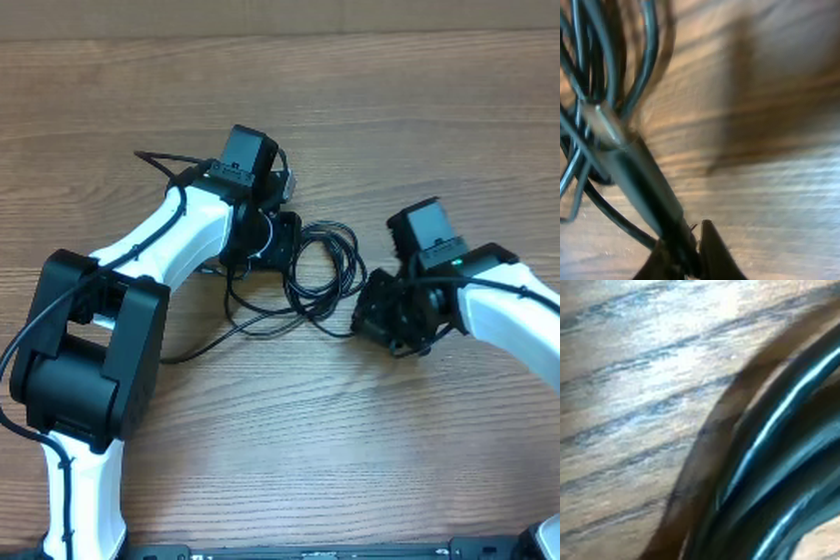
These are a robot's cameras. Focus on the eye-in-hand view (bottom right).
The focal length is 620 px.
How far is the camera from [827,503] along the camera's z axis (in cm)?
9.1

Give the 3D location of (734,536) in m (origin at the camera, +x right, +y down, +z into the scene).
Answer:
(0.005, 0.017, 0.088)

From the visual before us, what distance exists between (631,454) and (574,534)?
0.01 meters

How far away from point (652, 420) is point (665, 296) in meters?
0.02

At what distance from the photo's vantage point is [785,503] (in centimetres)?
8.7

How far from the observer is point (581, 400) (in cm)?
8.3

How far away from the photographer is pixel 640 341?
0.277ft

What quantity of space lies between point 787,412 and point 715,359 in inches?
0.51

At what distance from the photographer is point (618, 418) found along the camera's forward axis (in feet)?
0.28

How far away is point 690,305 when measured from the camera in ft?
0.28

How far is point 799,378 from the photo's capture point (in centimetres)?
9.0

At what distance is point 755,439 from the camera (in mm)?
89

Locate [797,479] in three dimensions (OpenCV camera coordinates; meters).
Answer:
(0.014, 0.009, 0.089)

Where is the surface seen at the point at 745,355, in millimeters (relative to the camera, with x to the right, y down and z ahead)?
(7, -9, 90)

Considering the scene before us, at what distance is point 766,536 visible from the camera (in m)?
0.09

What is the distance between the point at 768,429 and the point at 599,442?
0.02m
